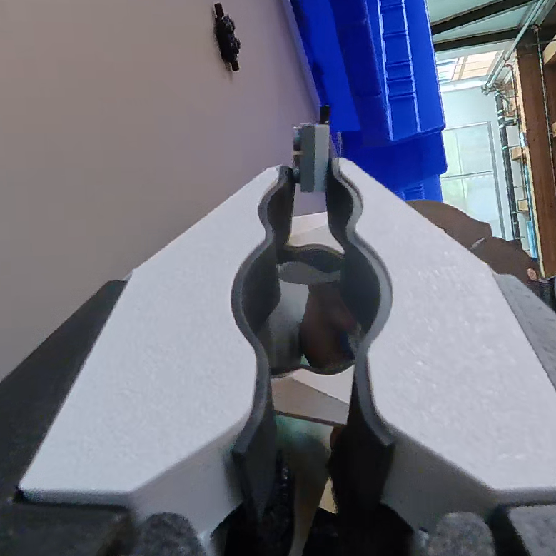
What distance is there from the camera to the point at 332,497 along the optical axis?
32.6 centimetres

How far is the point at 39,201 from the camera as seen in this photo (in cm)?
11.7

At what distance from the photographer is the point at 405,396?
2.97 inches

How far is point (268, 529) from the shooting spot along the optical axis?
0.225 metres

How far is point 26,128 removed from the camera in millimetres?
114

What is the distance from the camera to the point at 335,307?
0.827ft

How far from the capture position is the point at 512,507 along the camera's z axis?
0.209 feet

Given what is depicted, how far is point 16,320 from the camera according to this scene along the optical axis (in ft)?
0.355
